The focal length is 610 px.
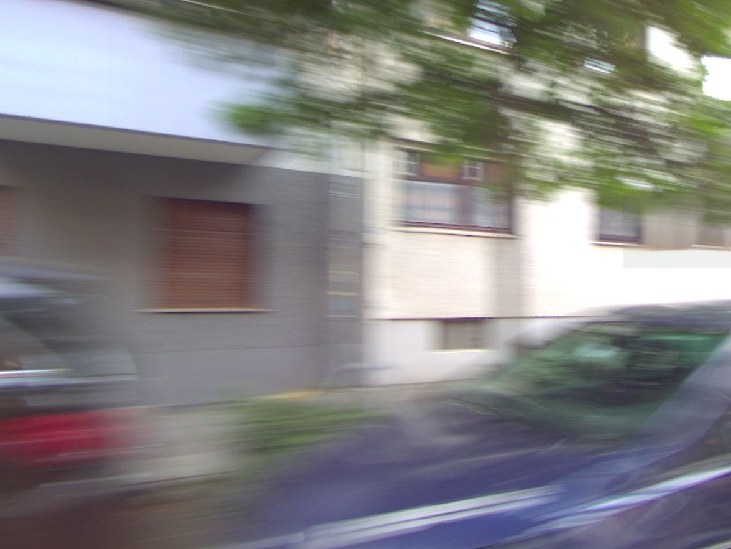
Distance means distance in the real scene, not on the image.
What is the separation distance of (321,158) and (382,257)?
2.12m

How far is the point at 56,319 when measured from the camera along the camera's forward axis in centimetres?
277

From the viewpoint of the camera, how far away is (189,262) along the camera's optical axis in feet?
25.1

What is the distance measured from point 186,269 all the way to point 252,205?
1092 millimetres

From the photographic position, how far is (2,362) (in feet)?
8.51

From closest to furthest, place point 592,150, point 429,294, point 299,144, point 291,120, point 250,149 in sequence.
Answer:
point 592,150 → point 291,120 → point 250,149 → point 299,144 → point 429,294

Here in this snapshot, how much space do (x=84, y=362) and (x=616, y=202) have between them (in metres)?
5.18

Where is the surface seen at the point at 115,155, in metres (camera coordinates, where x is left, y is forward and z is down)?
(2.74, 7.28, -1.27)

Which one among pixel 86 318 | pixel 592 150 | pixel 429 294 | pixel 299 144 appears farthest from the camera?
pixel 429 294

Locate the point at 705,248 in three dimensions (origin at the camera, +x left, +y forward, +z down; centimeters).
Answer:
(-668, 1126, -51)

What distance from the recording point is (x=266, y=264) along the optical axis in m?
7.93

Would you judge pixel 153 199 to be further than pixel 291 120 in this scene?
Yes

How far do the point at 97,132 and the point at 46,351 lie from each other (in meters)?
4.32

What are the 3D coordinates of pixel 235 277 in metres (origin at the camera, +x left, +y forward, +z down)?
(1.57, 7.87, 0.04)

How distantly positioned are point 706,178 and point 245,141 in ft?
15.0

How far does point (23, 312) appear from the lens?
2.77 metres

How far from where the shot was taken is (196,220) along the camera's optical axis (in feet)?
25.3

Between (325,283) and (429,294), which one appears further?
(429,294)

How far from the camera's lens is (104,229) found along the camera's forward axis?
7244mm

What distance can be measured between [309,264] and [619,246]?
562 centimetres

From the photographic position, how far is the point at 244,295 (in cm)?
796

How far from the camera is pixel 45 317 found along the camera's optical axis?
9.08 ft

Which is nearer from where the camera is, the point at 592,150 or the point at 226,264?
the point at 592,150
